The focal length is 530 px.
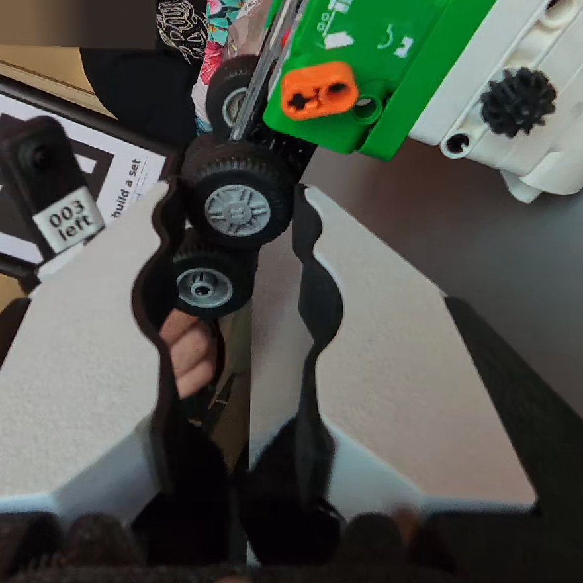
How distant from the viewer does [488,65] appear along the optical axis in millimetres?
111

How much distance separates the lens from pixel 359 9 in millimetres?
100

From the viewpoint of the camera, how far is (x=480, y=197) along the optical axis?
18.6 centimetres

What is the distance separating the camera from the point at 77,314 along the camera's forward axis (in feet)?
0.288

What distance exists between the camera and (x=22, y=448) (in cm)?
6.8

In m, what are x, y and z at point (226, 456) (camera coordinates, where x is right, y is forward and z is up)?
(-0.050, 0.398, -0.116)

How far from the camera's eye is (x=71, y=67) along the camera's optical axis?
3491 mm

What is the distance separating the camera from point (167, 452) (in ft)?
0.252

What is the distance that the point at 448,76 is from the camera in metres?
0.112

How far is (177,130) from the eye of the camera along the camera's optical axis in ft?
3.254
